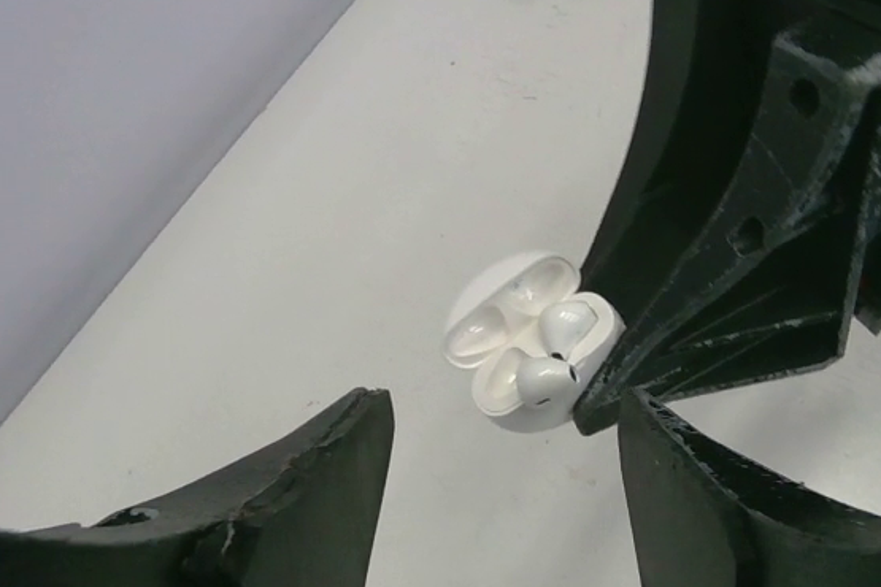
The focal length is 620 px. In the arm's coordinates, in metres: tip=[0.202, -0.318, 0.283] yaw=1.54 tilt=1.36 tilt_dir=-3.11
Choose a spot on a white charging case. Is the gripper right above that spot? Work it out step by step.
White charging case: at (491, 335)
Where the gripper would land: (631, 546)
Error right in the image: about -0.010 m
Error up in the image: about 0.029 m
Image right, in the arm's axes = (cos(yaw), sin(yaw)) = (cos(1.54), sin(1.54)) = (0.031, 1.000)
Image up, in the arm's axes = (-sin(yaw), cos(yaw)) = (-1.000, 0.031)
Move = error right * image right + error up * image up = -0.010 * (0.031, 1.000) + 0.029 * (-1.000, 0.031) = (-0.029, -0.009) m
New position = tip + move = (0.202, -0.318) + (-0.029, -0.009) = (0.173, -0.327) m
Distance to move = sqrt((-0.029)^2 + (-0.009)^2) = 0.030 m
Lined up (within 0.02 m)? 0.030 >= 0.02, so no
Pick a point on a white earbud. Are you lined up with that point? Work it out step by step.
White earbud: at (565, 322)
Where the gripper would land: (631, 546)
Error right in the image: about 0.013 m (measured parallel to the ground, though from here the point appears left of the landing spot)
Error up in the image: about 0.028 m
Image right, in the arm's axes = (cos(yaw), sin(yaw)) = (cos(1.54), sin(1.54)) = (0.031, 1.000)
Image up, in the arm's axes = (-sin(yaw), cos(yaw)) = (-1.000, 0.031)
Move = error right * image right + error up * image up = 0.013 * (0.031, 1.000) + 0.028 * (-1.000, 0.031) = (-0.028, 0.014) m
New position = tip + move = (0.202, -0.318) + (-0.028, 0.014) = (0.174, -0.304) m
Distance to move = sqrt((-0.028)^2 + 0.014^2) = 0.031 m
Lined up (within 0.02 m)? 0.031 >= 0.02, so no
